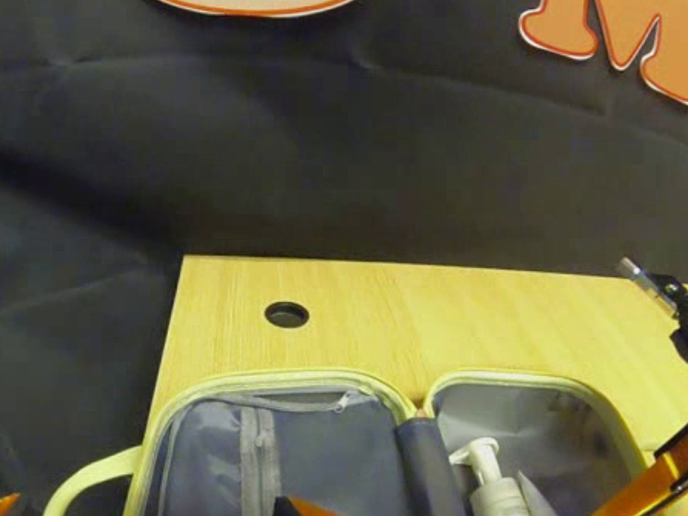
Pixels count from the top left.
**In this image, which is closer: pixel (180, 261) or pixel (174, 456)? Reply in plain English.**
The nearer one is pixel (174, 456).

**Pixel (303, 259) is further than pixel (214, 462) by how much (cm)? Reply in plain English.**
Approximately 41.9 centimeters.

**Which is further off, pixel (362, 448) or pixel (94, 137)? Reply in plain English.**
My answer is pixel (94, 137).

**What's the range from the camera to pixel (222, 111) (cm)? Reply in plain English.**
The camera is 56.6 centimeters from pixel (222, 111).

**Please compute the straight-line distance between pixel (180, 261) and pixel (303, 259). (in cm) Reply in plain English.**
It's about 19.6 centimeters.

